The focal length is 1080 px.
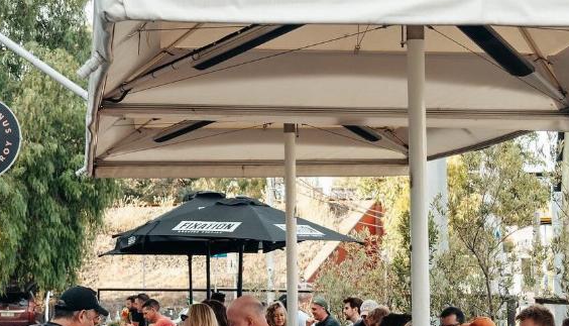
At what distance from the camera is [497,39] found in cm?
571

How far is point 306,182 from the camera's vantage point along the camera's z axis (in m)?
45.6

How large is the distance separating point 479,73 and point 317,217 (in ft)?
113

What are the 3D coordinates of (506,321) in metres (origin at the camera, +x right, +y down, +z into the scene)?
(2.77, 1.97, 13.62)

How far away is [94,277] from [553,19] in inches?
1618

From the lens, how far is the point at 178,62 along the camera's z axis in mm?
6154

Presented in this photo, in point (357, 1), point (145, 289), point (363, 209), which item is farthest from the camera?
point (363, 209)

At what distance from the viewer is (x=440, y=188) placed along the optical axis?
48.4 feet

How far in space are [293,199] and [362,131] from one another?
0.85 m

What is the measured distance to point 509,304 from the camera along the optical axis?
43.0 feet

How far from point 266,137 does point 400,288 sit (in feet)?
17.9

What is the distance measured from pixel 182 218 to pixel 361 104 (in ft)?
15.4

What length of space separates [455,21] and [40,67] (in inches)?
374

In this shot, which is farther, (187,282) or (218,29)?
(187,282)

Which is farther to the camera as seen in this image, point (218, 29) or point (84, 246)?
point (84, 246)

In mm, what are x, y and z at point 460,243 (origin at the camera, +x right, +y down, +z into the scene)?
(2328, 1071, 14485)

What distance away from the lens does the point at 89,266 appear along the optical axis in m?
43.0

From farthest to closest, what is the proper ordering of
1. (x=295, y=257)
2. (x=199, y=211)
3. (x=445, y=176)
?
(x=445, y=176), (x=199, y=211), (x=295, y=257)

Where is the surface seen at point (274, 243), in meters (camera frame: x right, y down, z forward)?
(-0.14, 1.14, 15.29)

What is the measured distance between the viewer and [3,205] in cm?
2657

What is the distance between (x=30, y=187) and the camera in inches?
1069

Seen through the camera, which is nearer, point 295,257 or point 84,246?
point 295,257

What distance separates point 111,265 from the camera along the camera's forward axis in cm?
4665
